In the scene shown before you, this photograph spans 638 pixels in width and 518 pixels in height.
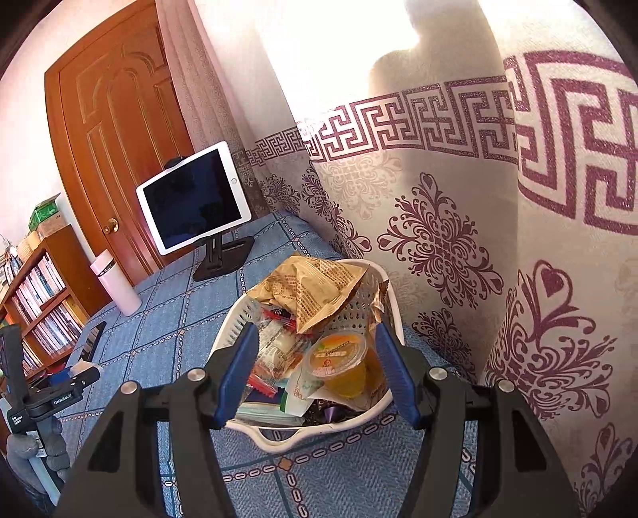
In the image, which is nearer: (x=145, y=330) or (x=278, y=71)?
(x=278, y=71)

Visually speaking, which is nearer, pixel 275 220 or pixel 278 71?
pixel 278 71

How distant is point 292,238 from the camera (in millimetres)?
498

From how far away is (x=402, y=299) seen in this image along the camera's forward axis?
28.7 centimetres

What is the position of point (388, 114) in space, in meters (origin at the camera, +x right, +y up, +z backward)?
(0.059, 0.123, -0.171)

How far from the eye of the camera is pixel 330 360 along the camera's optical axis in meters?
0.153

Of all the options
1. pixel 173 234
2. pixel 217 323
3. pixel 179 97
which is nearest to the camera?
pixel 217 323

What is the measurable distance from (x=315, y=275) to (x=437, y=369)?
0.129 meters

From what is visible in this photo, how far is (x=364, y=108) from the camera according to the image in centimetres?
17.7

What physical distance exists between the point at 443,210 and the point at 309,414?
0.600ft

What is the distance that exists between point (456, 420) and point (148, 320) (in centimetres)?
53.9

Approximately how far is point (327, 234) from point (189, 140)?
2.623 ft

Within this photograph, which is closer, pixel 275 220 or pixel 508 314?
pixel 508 314

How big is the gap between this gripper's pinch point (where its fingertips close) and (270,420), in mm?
90

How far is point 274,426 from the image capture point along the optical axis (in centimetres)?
15.0

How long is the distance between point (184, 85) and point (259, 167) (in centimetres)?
42.2

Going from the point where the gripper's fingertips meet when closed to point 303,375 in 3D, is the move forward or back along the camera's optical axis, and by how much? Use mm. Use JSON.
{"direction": "forward", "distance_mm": 25}

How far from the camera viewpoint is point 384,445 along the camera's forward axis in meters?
0.144

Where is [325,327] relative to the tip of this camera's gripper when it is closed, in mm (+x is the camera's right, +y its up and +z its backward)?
(5, -14, -56)

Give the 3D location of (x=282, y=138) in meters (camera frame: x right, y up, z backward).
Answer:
(-0.067, 0.240, -0.427)

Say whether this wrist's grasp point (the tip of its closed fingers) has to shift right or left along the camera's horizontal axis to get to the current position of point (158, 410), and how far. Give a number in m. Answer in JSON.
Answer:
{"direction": "left", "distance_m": 0.054}

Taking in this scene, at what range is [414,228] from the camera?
0.228 meters

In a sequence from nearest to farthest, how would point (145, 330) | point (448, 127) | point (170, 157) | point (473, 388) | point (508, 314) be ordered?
point (473, 388) < point (508, 314) < point (448, 127) < point (145, 330) < point (170, 157)

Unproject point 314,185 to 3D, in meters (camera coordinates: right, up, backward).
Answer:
(-0.006, 0.148, -0.452)

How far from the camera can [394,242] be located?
0.813ft

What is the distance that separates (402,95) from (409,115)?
0.017 m

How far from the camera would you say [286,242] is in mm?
497
